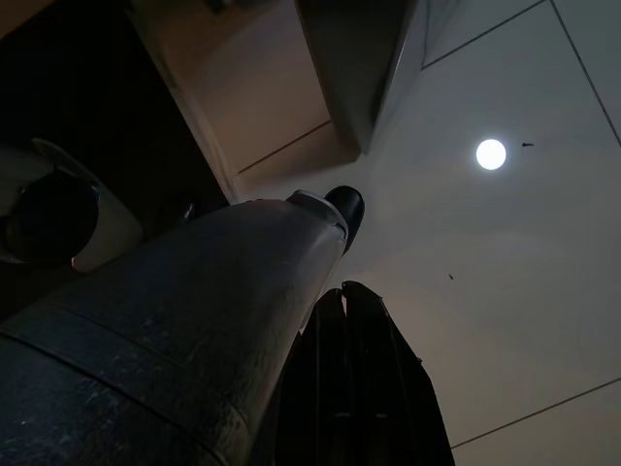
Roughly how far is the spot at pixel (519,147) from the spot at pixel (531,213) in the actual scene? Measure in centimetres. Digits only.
10.1
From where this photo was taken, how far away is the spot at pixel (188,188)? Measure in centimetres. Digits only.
65.1
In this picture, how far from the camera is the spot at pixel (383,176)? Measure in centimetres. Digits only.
60.9
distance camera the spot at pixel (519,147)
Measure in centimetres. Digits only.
58.7
